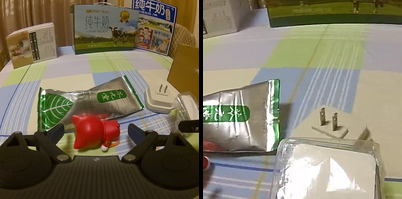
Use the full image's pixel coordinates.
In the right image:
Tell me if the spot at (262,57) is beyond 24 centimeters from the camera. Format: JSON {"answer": true}
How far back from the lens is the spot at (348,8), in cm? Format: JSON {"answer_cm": 44.8}
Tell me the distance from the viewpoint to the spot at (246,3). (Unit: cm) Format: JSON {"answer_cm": 54.9}
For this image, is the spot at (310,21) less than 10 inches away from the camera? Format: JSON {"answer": false}
